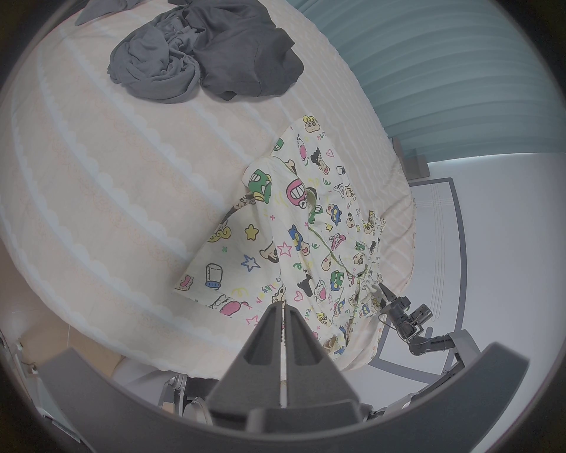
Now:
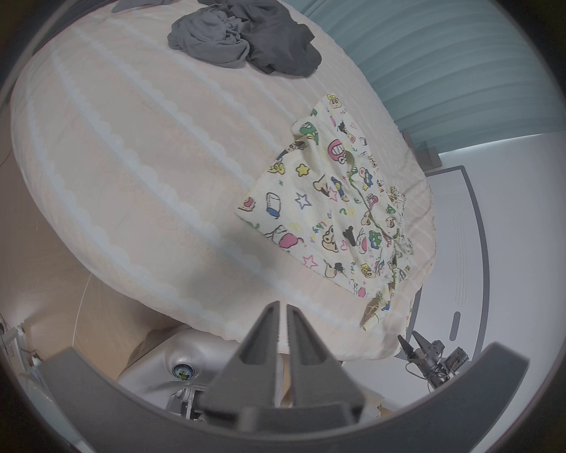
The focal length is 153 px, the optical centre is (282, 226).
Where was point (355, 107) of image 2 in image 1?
[338, 124]
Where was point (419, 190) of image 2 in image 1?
[401, 207]
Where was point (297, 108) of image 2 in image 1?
[258, 146]
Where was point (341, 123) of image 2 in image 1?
[316, 151]
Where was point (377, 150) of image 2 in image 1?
[359, 172]
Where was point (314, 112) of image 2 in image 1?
[279, 145]
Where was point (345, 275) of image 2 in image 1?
hidden
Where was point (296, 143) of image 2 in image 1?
[247, 197]
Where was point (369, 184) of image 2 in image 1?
[336, 222]
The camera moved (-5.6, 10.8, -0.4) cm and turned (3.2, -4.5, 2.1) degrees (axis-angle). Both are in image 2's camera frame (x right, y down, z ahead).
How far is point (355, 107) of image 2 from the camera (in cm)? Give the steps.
In image 1: (338, 124)
Lens distortion: too large to triangulate
Depth: about 41.7 cm
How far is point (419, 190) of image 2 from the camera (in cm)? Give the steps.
In image 1: (401, 207)
Lens distortion: too large to triangulate
Depth: about 62.6 cm
